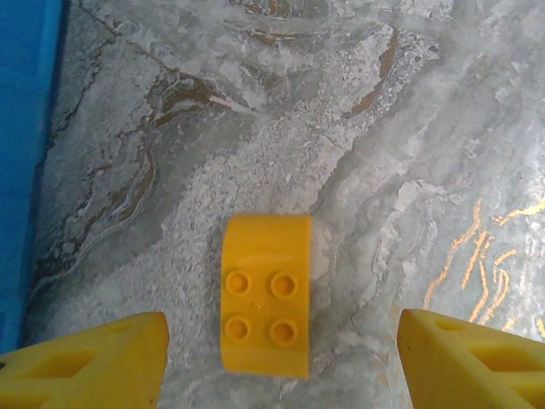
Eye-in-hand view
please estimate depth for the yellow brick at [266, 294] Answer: Approximately 117 millimetres.
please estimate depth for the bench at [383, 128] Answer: Approximately 131 millimetres.
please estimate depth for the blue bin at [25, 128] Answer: Approximately 123 millimetres.
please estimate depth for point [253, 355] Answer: Approximately 119 millimetres.
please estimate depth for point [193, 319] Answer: Approximately 142 millimetres.
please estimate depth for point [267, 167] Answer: Approximately 138 millimetres.
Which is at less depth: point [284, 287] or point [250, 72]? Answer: Point [284, 287].
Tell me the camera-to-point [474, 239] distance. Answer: Approximately 125 millimetres.
